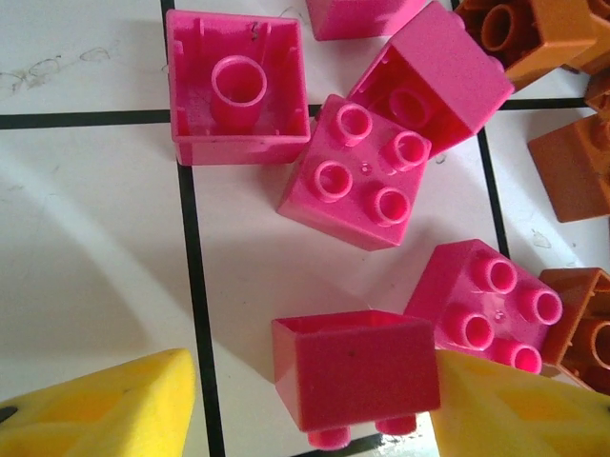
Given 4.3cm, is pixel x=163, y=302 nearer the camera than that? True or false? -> false
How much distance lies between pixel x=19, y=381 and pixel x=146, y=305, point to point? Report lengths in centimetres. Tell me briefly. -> 3.3cm
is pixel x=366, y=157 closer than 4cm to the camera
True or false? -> false
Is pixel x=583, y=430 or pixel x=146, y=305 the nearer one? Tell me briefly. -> Should be pixel x=583, y=430.
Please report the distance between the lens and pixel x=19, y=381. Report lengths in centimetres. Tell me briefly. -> Depth: 9.0cm.
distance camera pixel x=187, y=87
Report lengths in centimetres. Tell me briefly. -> Its depth is about 9.9cm.
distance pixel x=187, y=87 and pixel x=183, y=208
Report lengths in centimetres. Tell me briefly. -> Around 3.2cm, point to point.
